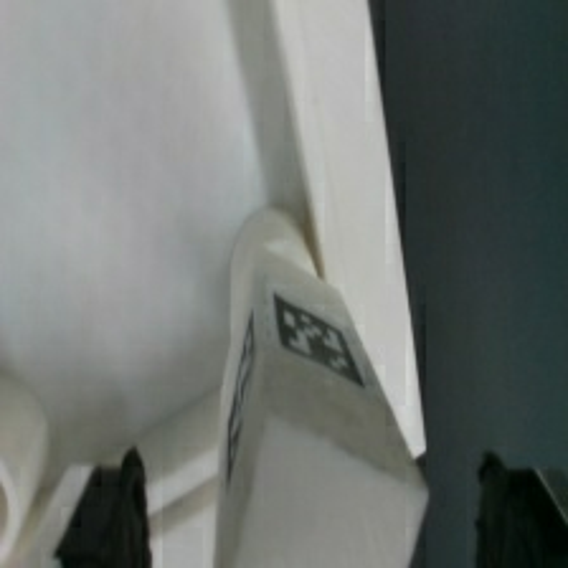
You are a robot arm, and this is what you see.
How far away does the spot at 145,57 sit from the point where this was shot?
Close to 0.141 meters.
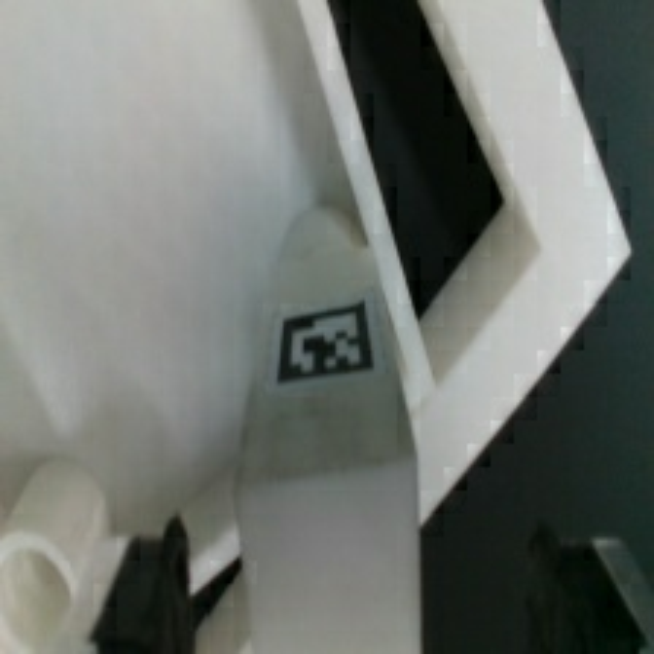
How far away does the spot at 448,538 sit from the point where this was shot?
Close to 0.192 meters.
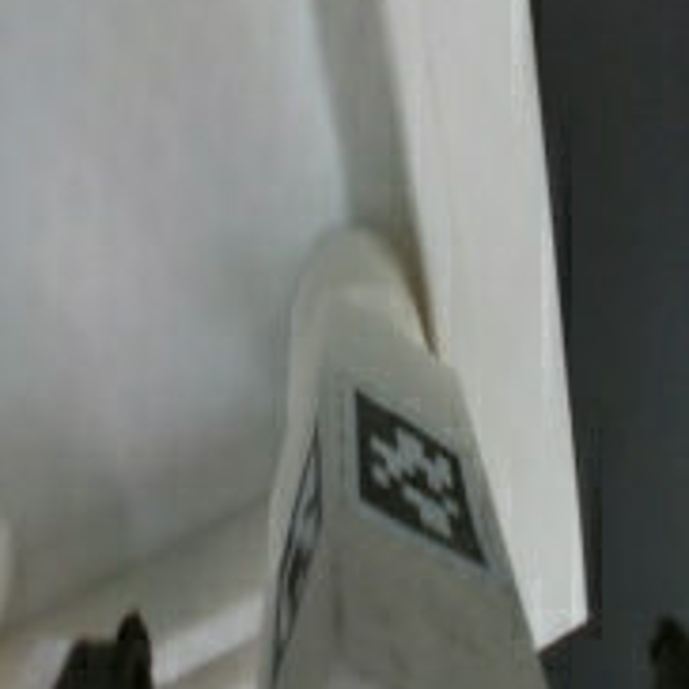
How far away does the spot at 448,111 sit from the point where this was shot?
Close to 0.118 meters.
